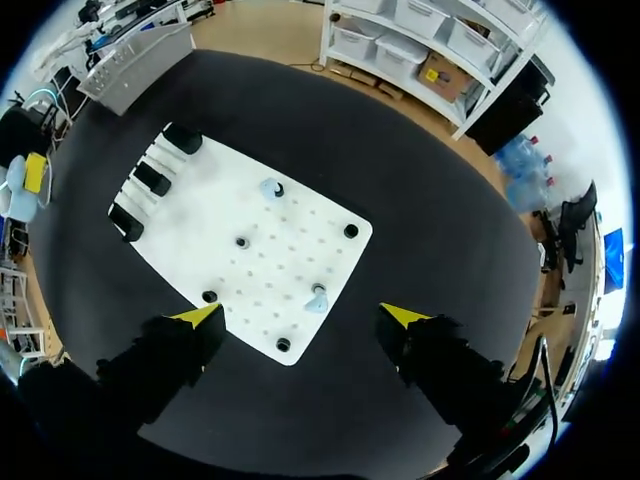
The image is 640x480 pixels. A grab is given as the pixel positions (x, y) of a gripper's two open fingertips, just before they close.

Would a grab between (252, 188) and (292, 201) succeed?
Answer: Yes

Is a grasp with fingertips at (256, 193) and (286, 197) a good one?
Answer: Yes

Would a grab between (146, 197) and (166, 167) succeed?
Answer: Yes

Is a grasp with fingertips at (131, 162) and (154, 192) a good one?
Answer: No

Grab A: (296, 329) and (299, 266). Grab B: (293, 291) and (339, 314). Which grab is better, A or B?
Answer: B

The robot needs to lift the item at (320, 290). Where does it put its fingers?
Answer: [[299, 290], [337, 308]]

